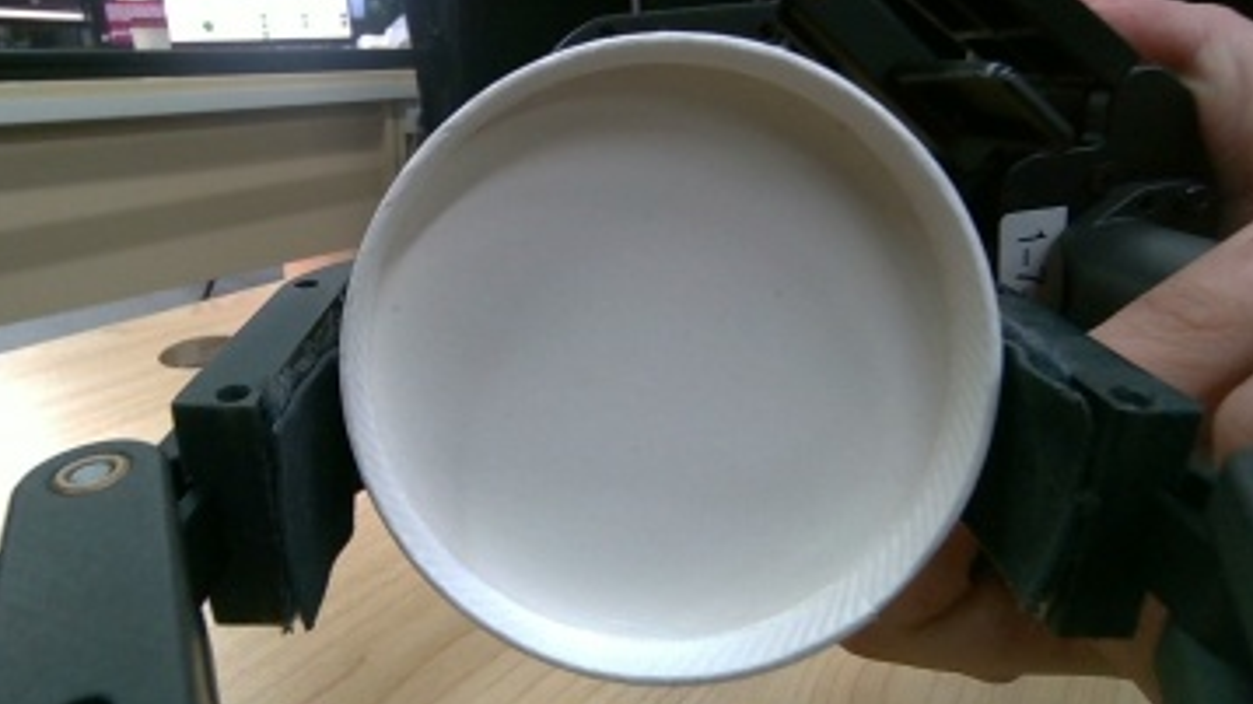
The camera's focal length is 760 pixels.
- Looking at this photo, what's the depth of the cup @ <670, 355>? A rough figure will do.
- It's about 9 centimeters away.
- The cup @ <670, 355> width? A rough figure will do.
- Probably around 7 centimeters.
